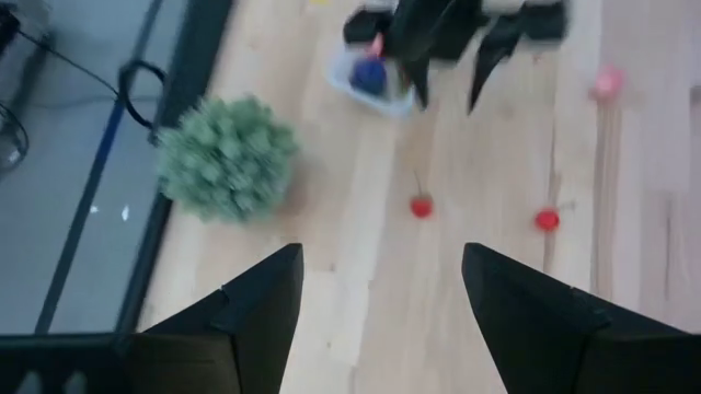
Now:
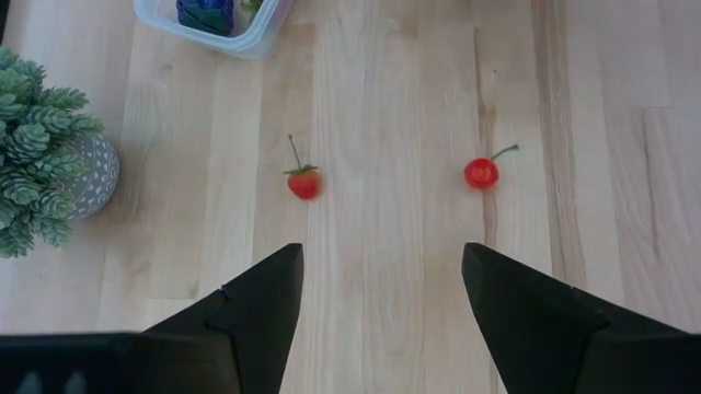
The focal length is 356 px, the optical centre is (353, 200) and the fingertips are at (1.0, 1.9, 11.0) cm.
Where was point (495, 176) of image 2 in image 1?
[557, 223]
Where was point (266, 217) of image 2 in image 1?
[390, 226]
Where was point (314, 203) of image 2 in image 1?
[425, 221]
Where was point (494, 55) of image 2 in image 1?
[564, 138]
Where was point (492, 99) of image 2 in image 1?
[560, 168]
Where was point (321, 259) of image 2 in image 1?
[425, 261]
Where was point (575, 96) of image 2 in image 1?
[621, 176]
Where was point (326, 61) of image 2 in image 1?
[446, 124]
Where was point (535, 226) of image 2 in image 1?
[580, 261]
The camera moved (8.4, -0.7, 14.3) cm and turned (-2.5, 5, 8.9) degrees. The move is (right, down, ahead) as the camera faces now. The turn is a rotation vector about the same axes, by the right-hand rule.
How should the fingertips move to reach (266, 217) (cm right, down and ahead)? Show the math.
Same point in image 1: (390, 226)
Lens distortion: small
Without the rotation = (390, 226) rotated by (2.5, -5, -8.9) degrees = (361, 207)
Disparity in x = 361 - 266 = 95 px
Pixels from centre = 361 - 353 = 8 px
Depth = (focal length × move right - pixels from centre × move ahead) / disparity = (356 × 8.4 - 8 × 14.3) / 95 = (2990.4 - 114.4) / 95 = 2876 / 95 = 30.3 cm
Right of the camera = (x - centre x) × depth / focal length = (266 - 353) × 30.3 / 356 = -7.4 cm
Down from the camera = (y - centre y) × depth / focal length = (217 - 200) × 30.3 / 356 = 1.4 cm
Offset = (right, down, depth) - fingertips = (-7.4, 1.4, 30.3) - (1.0, 1.9, 11.0) = (-8.4, -0.5, 19.3) cm
Between the fingers? no
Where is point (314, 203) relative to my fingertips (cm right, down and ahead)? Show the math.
Same point in image 1: (425, 221)
Lens distortion: small
Without the rotation = (425, 221) rotated by (2.5, -5, -8.9) degrees = (394, 196)
Disparity in x = 394 - 314 = 80 px
Pixels from centre = 394 - 353 = 41 px
Depth = (focal length × move right - pixels from centre × move ahead) / disparity = (356 × 8.4 - 41 × 14.3) / 80 = (2990.4 - 586.3) / 80 = 2404.1 / 80 = 30.1 cm
Right of the camera = (x - centre x) × depth / focal length = (314 - 353) × 30.1 / 356 = -3.3 cm
Down from the camera = (y - centre y) × depth / focal length = (203 - 200) × 30.1 / 356 = 0.3 cm
Offset = (right, down, depth) - fingertips = (-3.3, 0.3, 30.1) - (1.0, 1.9, 11.0) = (-4.3, -1.6, 19.1) cm
Between the fingers? no
